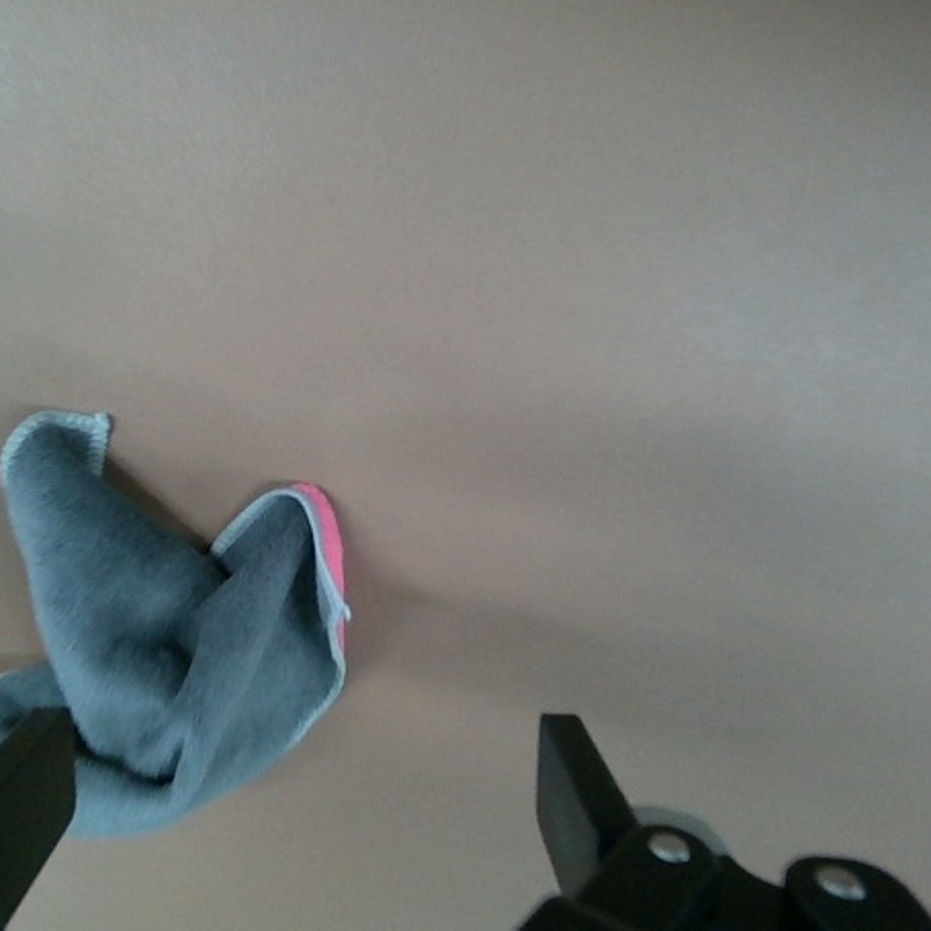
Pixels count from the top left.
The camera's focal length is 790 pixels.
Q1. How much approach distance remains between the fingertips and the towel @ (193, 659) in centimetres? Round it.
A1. The towel is 12 cm ahead.

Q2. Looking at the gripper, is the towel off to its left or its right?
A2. Confirmed: left.

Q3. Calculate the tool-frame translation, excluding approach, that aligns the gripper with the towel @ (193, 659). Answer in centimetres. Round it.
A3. Move the gripper 5 cm to the left and 3 cm down.

